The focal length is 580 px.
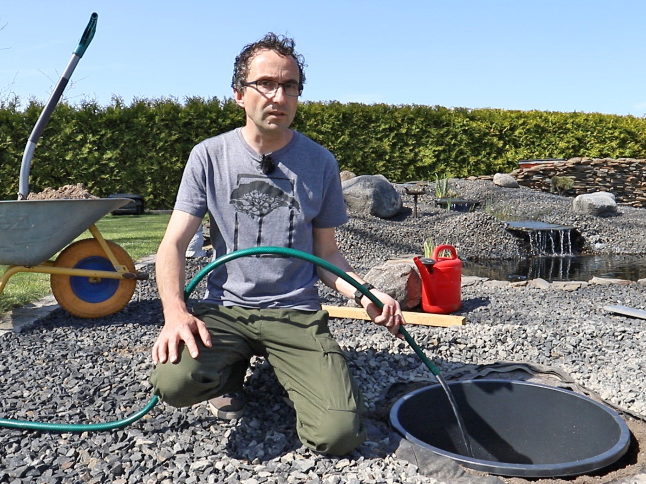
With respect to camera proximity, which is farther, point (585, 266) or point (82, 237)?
point (82, 237)

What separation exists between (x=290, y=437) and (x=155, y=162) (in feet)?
28.8

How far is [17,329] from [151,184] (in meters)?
7.33

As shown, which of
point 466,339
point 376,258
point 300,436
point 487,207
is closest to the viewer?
point 300,436

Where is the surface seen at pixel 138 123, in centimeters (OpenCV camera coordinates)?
(-304, -195, 977)

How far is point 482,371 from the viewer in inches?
90.0

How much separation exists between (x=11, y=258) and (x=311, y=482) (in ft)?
6.89

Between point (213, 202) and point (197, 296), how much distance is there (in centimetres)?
200

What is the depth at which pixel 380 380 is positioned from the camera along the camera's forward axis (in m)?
2.24

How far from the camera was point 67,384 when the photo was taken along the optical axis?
216 centimetres

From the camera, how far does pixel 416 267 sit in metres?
3.59

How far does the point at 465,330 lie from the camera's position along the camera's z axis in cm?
288

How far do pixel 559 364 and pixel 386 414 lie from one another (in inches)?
35.3

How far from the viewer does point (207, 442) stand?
5.64 ft

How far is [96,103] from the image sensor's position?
9.74 metres

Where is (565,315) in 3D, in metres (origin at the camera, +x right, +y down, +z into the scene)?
(1.36, 0.41, 3.23)

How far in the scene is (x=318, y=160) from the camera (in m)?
1.98

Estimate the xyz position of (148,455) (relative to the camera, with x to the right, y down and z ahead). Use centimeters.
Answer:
(-48, 60, 165)

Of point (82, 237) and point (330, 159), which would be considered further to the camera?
point (82, 237)

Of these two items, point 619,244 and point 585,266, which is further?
point 619,244

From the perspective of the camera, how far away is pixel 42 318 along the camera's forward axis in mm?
3158

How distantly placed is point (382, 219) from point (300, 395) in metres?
5.41

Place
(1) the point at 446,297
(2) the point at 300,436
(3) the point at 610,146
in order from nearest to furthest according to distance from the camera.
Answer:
(2) the point at 300,436
(1) the point at 446,297
(3) the point at 610,146
